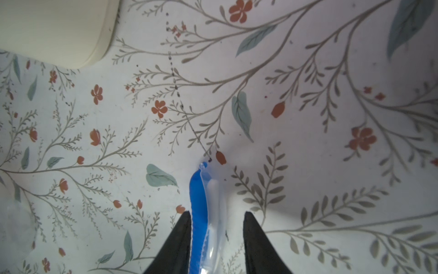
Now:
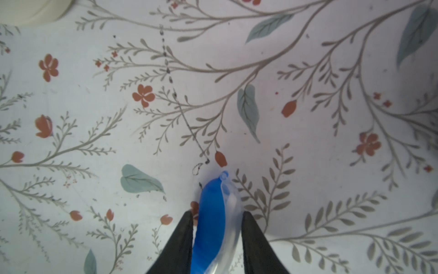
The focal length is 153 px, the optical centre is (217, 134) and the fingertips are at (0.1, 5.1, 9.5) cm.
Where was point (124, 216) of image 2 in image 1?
[149, 205]
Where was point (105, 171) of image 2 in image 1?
[135, 169]
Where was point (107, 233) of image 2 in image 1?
[138, 218]
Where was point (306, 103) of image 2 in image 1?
[294, 103]
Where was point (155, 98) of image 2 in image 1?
[168, 110]
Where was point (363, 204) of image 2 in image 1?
[361, 199]
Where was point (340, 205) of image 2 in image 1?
[336, 200]
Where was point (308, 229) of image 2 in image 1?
[304, 222]
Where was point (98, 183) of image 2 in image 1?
[131, 179]
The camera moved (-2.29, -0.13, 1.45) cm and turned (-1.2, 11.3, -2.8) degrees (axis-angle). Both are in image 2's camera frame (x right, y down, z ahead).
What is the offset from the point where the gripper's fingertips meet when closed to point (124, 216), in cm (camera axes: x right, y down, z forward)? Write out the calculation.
Match in image 1: (149, 205)
Lens distortion: small
Without the rotation = (149, 205) rotated by (1.2, -11.3, 2.8) degrees = (106, 205)
Shift in x = 106 - 124 = -18 px
Pixels from centre = 106 - 217 = -111 px
Depth = (focal length × move right - pixels from centre × move ahead) / shift = (153 × (-2.29) - (-111) × 1.45) / (-18) = (-350.37 - (-160.95)) / (-18) = -189.42 / (-18) = 10.5 cm
Right of the camera ≈ -6.4 cm
Down from the camera ≈ 5.3 cm
Offset = (right, down, depth) - fingertips = (-6.4, 5.3, 10.5) - (0.1, 5.1, 9.5) = (-6.5, 0.2, 1.0) cm
Between the fingers? no
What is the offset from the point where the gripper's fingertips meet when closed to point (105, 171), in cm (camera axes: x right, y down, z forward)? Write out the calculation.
Match in image 1: (135, 169)
Lens distortion: small
Without the rotation = (135, 169) rotated by (1.2, -11.3, 2.8) degrees = (90, 165)
Shift in x = 90 - 105 = -15 px
Pixels from centre = 90 - 217 = -127 px
Depth = (focal length × move right - pixels from centre × move ahead) / shift = (153 × (-2.29) - (-127) × 1.45) / (-15) = (-350.37 - (-184.15)) / (-15) = -166.22 / (-15) = 11.1 cm
Right of the camera ≈ -8.2 cm
Down from the camera ≈ 2.5 cm
Offset = (right, down, depth) - fingertips = (-8.2, 2.5, 11.1) - (0.1, 5.1, 9.5) = (-8.3, -2.6, 1.6) cm
Between the fingers? no
